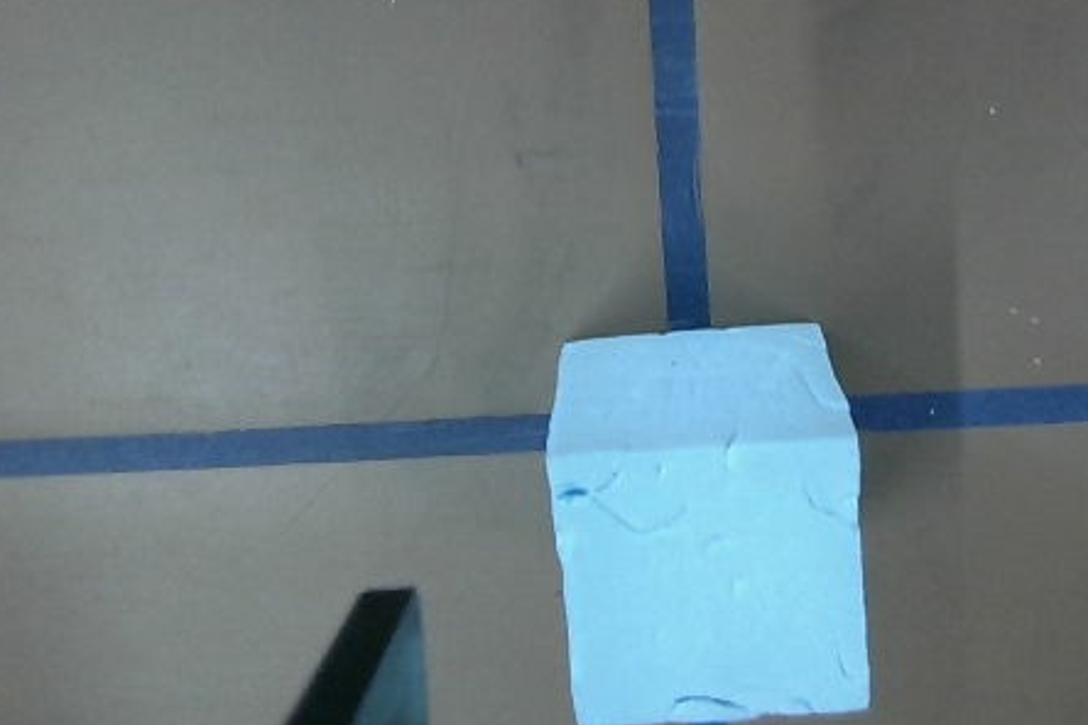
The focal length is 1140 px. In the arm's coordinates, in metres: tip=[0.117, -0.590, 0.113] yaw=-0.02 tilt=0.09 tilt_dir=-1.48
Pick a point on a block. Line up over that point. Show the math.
Block: pixel (702, 449)
Where the gripper would land: (735, 440)
Offset right in the picture ≈ -0.006 m
Offset up in the picture ≈ -0.001 m
Picture right, in the arm's axes = (cos(yaw), sin(yaw)) = (cos(-0.02), sin(-0.02)) = (1.000, -0.020)
Picture up, in the arm's axes = (-sin(yaw), cos(yaw)) = (0.020, 1.000)
Move = offset right · picture right + offset up · picture up = -0.006 · (1.000, -0.020) + (-0.001) · (0.020, 1.000) = (-0.006, -0.001) m
New position = tip + move = (0.117, -0.590) + (-0.006, -0.001) = (0.111, -0.591) m
Length of the move = √((-0.006)² + (-0.001)²) = 0.006 m
Lined up before the move (within 0.02 m)? 0.006 < 0.02, so yes
